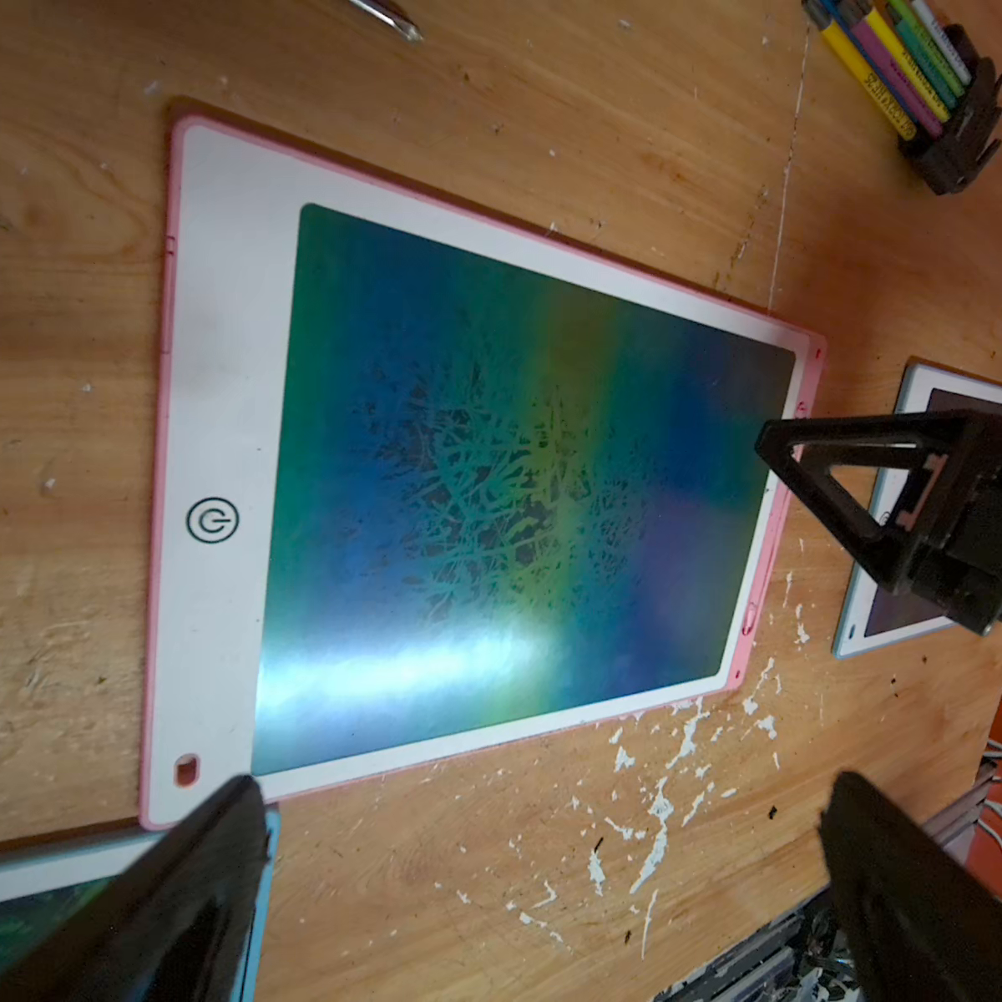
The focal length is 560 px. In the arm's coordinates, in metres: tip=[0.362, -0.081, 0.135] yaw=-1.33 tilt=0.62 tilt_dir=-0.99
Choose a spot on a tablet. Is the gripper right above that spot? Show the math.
Tablet: pixel (466, 506)
Going straight down, the gripper lands at: (354, 570)
Gap right in the image ~ 0.041 m
Gap up in the image ~ 0.014 m
Image right, in the arm's axes = (cos(yaw), sin(yaw)) = (cos(-1.33), sin(-1.33)) = (0.238, -0.971)
Image up, in the arm's axes = (-sin(yaw), cos(yaw)) = (0.971, 0.238)
Move = gap right * image right + gap up * image up = 0.041 * (0.238, -0.971) + 0.014 * (0.971, 0.238) = (0.023, -0.036) m
Target = tip + move = (0.362, -0.081) + (0.023, -0.036) = (0.385, -0.117) m
Length of the move = sqrt(0.023**2 + (-0.036)**2) = 0.043 m
Lined up (within 0.02 m)? 0.043 >= 0.02, so no
